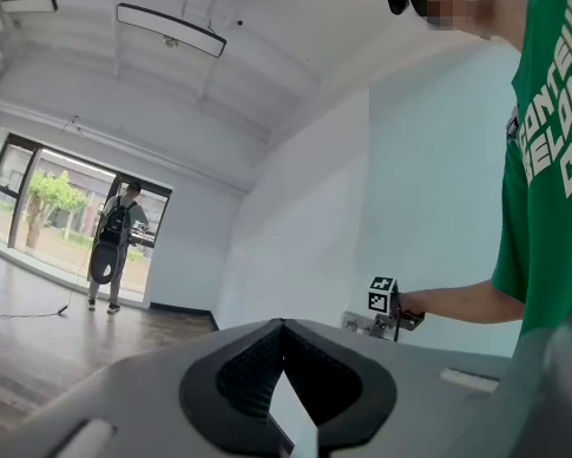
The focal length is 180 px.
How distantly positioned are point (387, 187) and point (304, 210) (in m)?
0.662

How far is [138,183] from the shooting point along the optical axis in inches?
73.25

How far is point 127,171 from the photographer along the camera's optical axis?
6.552 feet

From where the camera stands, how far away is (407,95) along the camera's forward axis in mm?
851

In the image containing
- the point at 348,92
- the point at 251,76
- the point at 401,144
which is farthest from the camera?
the point at 251,76

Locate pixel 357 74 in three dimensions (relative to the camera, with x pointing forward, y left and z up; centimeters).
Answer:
(137.2, -70.9, 151.7)

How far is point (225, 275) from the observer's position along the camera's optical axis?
2.428m

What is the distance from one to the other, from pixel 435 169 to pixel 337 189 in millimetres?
606

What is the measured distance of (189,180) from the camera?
2.424 m

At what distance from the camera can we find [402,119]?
85.7 cm

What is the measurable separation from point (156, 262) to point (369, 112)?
297.3cm

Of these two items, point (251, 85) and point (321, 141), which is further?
point (251, 85)

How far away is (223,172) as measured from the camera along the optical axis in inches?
99.45

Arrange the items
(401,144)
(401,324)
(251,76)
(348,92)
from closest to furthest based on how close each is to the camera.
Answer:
1. (401,324)
2. (401,144)
3. (348,92)
4. (251,76)

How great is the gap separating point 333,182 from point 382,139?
1.407 feet

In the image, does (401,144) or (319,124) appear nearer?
(401,144)

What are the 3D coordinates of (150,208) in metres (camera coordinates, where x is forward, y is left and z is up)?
(2.241, 1.997, 0.316)

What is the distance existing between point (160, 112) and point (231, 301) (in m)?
2.899

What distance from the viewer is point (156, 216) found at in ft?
7.465

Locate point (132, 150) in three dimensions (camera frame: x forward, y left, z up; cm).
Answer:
(182.8, 204.1, 106.7)

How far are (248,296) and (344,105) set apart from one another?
80.20 inches

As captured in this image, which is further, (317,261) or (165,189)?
(165,189)

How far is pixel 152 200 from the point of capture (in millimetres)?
2261
